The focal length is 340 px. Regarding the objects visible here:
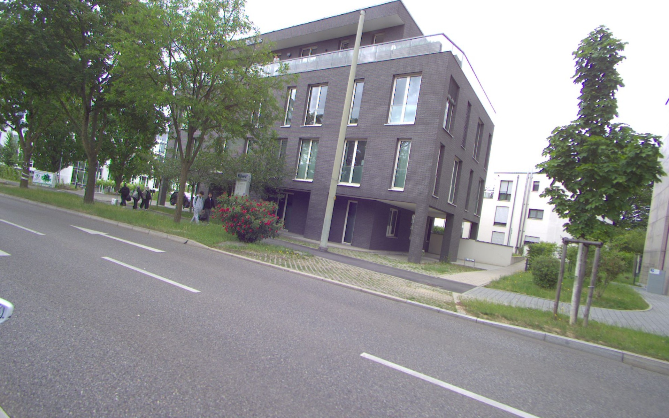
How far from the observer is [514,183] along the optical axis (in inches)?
1511

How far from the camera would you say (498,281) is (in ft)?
42.0

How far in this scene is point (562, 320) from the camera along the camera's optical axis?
6.94 meters

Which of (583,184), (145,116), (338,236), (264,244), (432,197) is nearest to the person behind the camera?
(583,184)

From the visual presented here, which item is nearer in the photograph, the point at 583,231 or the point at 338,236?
the point at 583,231

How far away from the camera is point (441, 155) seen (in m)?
18.6

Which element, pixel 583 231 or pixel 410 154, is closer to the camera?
pixel 583 231

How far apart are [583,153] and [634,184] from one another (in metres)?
1.11

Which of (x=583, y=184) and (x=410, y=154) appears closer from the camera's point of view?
(x=583, y=184)

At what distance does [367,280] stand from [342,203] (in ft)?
42.7

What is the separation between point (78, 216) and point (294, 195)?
12.8 meters

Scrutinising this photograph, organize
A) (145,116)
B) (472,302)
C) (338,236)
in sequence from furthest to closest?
1. (338,236)
2. (145,116)
3. (472,302)

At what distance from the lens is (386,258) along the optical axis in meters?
16.9

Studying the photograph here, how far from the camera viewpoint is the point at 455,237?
22.1 metres

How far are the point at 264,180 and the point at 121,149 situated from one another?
28.1 metres

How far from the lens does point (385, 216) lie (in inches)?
851

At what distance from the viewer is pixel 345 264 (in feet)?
39.1

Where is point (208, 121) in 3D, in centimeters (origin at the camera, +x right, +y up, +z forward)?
(-528, 388, 1422)

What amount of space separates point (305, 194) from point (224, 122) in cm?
1181

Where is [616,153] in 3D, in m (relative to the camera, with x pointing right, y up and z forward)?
(5.59, 1.24, 6.84)

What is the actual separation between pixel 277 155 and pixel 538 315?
1693 centimetres

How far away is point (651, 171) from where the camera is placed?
6.21 m

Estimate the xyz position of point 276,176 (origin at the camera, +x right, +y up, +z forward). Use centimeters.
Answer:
(-354, 241, 2052)
